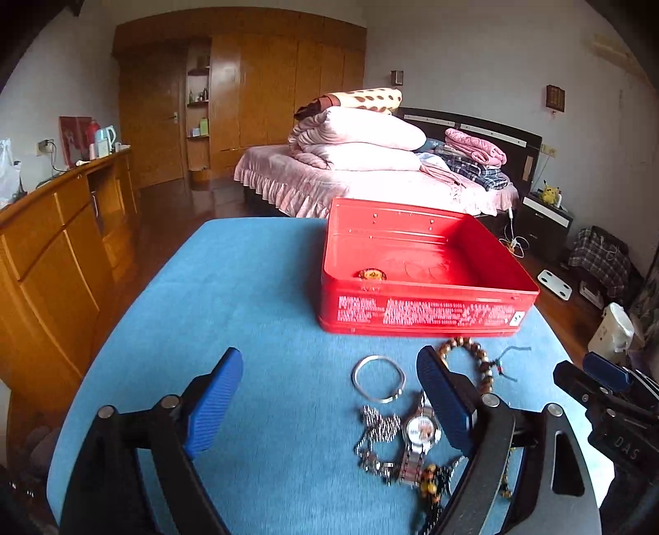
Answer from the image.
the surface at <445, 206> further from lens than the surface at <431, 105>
no
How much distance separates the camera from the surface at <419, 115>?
The camera is 2.4m from the surface at <419, 115>.
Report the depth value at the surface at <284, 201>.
It's 1.3m away.
